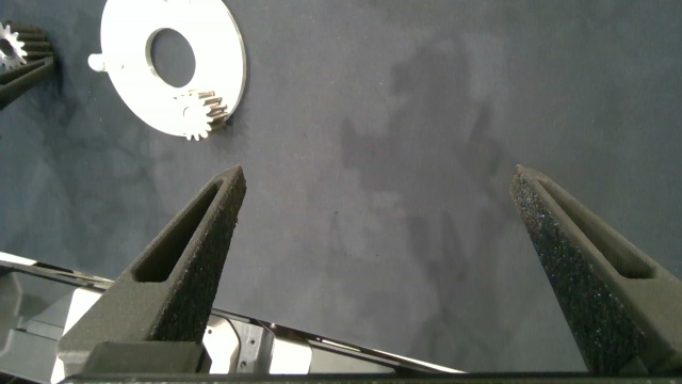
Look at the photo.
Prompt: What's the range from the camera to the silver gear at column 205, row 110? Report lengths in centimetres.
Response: 28.3 centimetres

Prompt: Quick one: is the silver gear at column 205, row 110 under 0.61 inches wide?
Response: No

